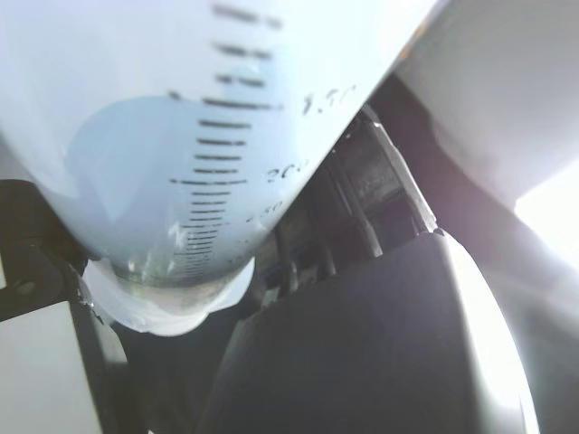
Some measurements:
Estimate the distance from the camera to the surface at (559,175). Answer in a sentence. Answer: It's about 46.1 centimeters away.
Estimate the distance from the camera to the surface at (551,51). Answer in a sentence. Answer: It's about 38.3 centimeters away.
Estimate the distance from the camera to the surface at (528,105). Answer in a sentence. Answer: It's about 42.8 centimeters away.
